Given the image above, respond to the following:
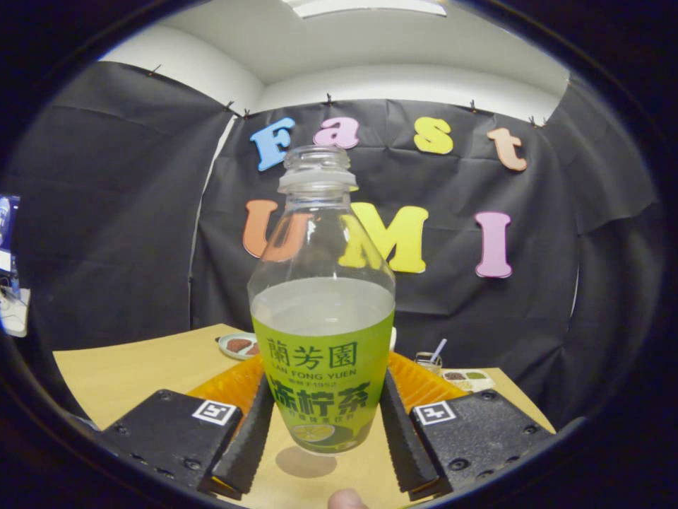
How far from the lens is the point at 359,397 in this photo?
0.084 m

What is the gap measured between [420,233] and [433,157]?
392mm

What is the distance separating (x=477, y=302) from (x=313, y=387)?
0.838 meters

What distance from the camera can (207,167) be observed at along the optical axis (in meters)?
1.070

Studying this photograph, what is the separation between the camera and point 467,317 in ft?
2.357

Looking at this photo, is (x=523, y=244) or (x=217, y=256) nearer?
(x=523, y=244)

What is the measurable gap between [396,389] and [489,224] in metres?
0.866

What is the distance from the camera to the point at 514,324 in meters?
0.644

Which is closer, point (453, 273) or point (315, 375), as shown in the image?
point (315, 375)

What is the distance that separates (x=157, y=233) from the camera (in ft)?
2.785

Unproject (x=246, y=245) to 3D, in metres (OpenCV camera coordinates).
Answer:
(-0.413, -0.047, 0.965)

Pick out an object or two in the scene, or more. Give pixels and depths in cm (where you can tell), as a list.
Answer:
- tan table [140, 371]
- flat patterned coaster [468, 379]: 50.2 cm
- juice bottle [323, 332]: 7.6 cm

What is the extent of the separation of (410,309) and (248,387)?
2.539 feet

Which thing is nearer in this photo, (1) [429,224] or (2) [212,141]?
(1) [429,224]

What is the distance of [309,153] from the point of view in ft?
0.305

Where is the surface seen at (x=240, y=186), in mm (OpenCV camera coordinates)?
(-501, -405, 1042)

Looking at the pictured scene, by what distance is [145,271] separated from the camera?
787 mm

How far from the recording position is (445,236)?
78.3 cm
